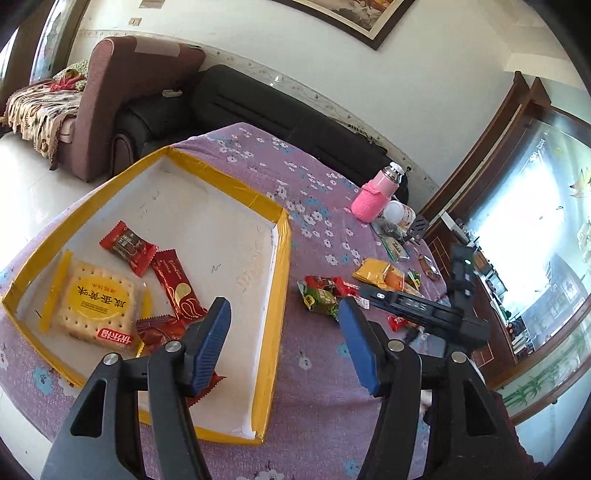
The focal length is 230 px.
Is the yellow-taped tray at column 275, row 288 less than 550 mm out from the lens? yep
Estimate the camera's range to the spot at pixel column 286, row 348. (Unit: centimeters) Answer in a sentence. Along the camera's viewing axis, the spot at pixel column 286, row 348 is 23.6 cm out.
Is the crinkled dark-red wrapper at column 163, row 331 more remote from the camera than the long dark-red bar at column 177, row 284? nope
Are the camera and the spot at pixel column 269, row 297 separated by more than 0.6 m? nope
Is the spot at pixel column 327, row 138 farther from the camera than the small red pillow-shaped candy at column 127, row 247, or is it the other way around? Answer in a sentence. Comparing how far the spot at pixel column 327, row 138 and the small red pillow-shaped candy at column 127, row 247 are from the camera, the farther is the spot at pixel column 327, row 138.
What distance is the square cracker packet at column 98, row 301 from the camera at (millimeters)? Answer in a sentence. In this image, the depth of the square cracker packet at column 98, row 301 is roughly 136 mm.
